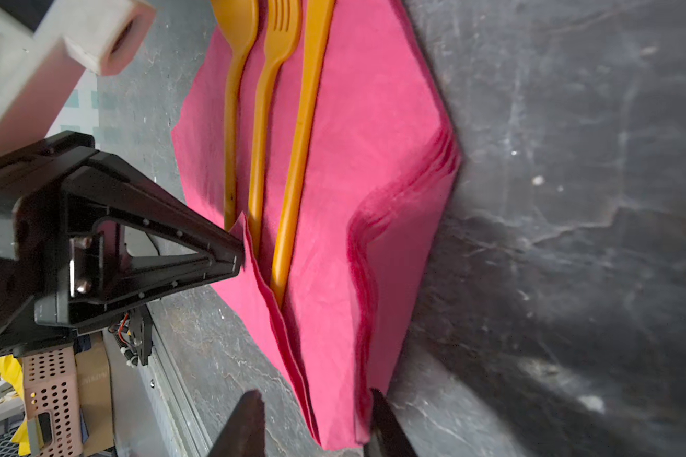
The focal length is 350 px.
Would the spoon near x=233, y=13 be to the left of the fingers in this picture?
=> yes
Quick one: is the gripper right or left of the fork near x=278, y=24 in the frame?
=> right
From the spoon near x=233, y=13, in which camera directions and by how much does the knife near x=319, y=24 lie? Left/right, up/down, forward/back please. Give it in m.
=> right: 0.040 meters, down: 0.026 meters, back: 0.042 meters
